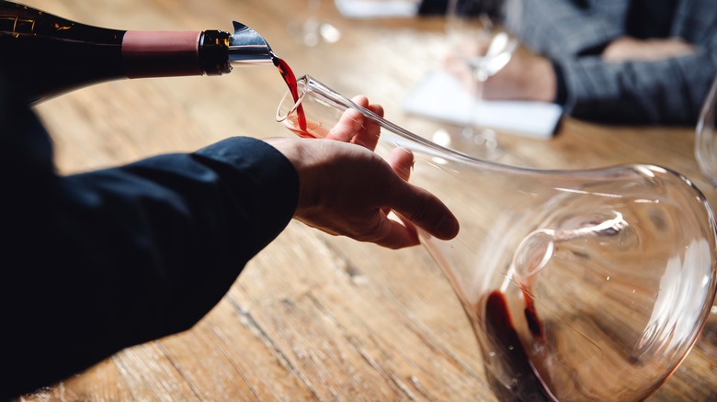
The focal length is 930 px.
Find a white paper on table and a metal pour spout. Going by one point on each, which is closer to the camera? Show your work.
White paper on table: pixel (484, 114), depth ≈ 119.0 cm
Metal pour spout: pixel (248, 47), depth ≈ 71.4 cm
Compare the depths: 71.4 < 119.0
Closer: metal pour spout
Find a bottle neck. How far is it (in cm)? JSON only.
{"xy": [175, 53], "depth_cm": 70.0}
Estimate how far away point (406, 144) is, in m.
0.74
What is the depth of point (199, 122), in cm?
114.6
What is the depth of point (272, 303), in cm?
85.7
